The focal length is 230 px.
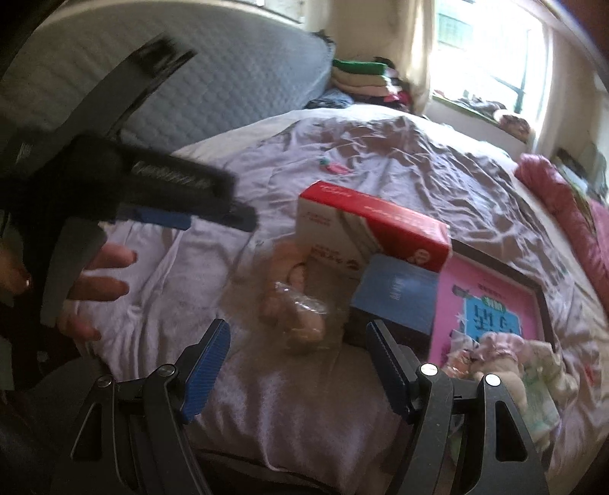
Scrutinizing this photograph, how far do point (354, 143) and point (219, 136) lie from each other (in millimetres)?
417

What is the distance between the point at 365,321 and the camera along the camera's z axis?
19.2 cm

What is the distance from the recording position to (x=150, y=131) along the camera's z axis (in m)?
0.455

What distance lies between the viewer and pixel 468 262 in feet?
0.955

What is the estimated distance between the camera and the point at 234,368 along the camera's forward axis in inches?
7.51

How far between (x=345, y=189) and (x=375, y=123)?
539 millimetres

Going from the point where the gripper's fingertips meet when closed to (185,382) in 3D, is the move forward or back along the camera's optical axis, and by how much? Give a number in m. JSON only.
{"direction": "back", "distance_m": 0.061}

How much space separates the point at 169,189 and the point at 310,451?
8.06 inches

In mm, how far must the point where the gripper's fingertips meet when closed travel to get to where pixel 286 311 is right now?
76

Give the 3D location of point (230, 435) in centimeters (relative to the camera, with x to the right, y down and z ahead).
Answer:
(-5.8, 14.7, 15.2)

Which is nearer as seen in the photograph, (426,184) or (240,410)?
(240,410)

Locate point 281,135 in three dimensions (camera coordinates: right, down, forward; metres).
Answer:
(-0.053, -0.346, 0.586)

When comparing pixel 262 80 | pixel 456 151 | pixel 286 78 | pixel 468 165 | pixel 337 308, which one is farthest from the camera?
pixel 286 78

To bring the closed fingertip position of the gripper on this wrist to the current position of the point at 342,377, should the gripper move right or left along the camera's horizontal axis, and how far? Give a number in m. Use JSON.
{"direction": "right", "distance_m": 0.038}

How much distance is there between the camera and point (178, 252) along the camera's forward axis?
284mm

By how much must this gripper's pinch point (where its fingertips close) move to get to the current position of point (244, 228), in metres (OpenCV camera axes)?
(-0.041, -0.060, 0.035)

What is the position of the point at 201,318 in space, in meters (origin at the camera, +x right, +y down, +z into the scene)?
(-0.101, 0.059, 0.221)

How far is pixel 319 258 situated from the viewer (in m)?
0.289

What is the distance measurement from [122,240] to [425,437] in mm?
400

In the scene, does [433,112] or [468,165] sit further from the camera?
[433,112]

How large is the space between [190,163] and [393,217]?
0.697ft

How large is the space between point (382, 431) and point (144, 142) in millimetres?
714

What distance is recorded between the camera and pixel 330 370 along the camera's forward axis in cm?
19.8

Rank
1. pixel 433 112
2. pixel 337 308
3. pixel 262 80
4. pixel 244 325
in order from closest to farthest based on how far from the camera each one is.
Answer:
pixel 244 325
pixel 337 308
pixel 262 80
pixel 433 112

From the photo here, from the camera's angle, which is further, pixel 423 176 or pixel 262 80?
pixel 262 80

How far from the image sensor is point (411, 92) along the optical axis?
1.818m

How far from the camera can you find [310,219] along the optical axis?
0.264 meters
